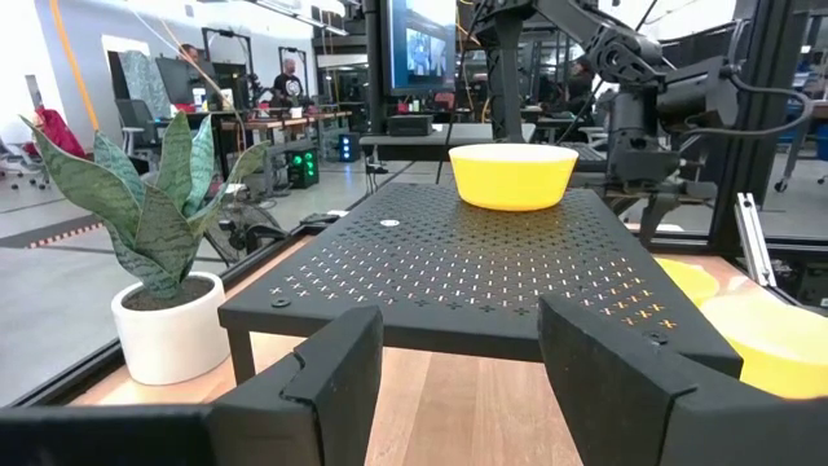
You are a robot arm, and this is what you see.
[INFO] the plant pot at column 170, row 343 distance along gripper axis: 21.9 cm
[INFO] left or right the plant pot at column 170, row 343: left
